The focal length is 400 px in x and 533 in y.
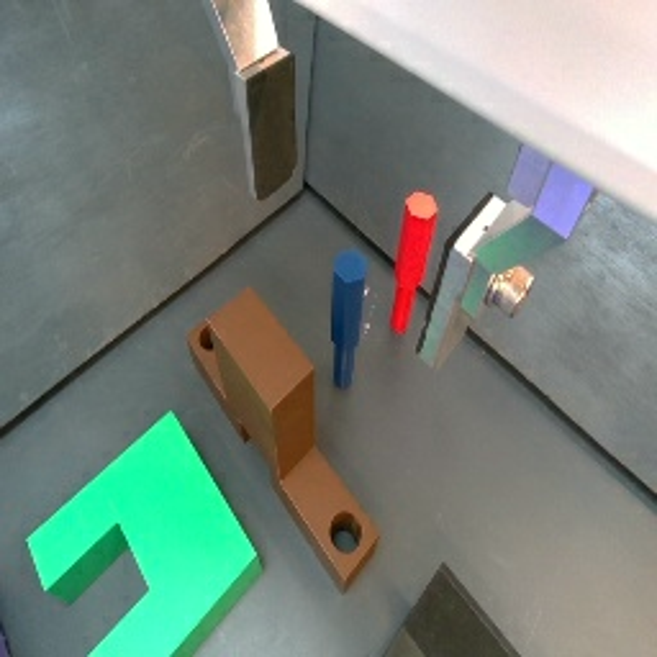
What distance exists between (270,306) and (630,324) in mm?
281

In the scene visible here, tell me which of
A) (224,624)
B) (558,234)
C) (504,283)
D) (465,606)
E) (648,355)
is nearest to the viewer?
(558,234)

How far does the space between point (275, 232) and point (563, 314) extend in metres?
0.263

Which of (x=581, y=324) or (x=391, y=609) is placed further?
(x=581, y=324)

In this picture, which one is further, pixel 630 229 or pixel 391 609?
pixel 630 229

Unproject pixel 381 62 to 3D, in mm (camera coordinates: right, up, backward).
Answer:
(59, 198, -393)

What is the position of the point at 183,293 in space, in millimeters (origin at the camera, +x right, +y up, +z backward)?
(-127, 26, -371)

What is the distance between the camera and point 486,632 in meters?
0.215

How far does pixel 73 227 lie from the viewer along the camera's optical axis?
318 mm

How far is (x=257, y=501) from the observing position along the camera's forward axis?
0.284m

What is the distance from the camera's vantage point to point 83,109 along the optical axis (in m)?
0.318

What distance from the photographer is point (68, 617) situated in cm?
24.9

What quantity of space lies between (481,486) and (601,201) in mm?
185

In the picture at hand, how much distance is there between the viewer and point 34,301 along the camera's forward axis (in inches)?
12.07

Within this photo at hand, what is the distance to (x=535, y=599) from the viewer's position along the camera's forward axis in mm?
255

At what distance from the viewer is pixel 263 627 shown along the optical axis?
0.811ft

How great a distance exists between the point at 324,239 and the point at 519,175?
310 mm

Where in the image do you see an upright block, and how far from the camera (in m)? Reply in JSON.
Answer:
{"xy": [268, 386], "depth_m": 0.210}
